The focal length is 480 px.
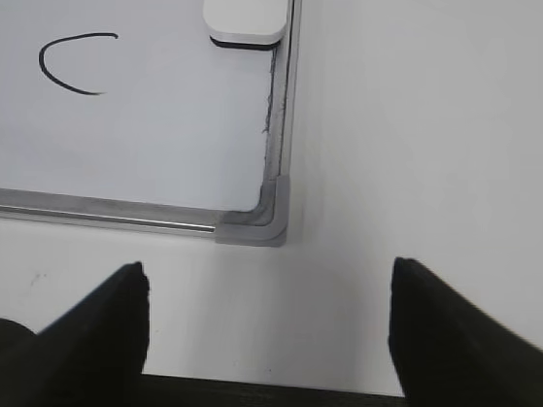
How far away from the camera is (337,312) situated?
30.5 centimetres

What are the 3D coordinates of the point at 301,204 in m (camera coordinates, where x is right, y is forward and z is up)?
(0.021, 0.328, -0.001)

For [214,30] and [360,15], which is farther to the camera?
[360,15]

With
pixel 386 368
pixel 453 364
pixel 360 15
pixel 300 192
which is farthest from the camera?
pixel 360 15

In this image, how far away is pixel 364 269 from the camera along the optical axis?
1.034ft

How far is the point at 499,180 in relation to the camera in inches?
13.44

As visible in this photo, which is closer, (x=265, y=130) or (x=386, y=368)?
(x=386, y=368)

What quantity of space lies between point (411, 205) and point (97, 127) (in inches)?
8.87

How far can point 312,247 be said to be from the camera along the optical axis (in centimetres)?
31.9

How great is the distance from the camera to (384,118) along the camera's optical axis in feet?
1.163

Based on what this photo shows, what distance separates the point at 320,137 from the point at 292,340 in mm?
144

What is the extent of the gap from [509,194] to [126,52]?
29.6 cm

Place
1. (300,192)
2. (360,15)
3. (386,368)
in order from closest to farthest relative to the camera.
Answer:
(386,368) → (300,192) → (360,15)

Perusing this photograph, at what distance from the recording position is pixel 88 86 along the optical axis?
0.344 m

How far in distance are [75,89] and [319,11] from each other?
19.9 cm

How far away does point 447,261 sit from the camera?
0.319 meters

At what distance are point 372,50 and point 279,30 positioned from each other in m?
0.080

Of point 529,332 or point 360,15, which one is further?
point 360,15

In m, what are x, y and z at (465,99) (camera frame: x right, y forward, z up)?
(0.148, 0.363, 0.079)

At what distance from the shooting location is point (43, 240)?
1.023 ft

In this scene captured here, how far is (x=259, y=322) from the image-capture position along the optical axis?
0.301m

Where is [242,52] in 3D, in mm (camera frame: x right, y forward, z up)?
(-22, 359, 114)

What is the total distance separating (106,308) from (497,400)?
0.070m
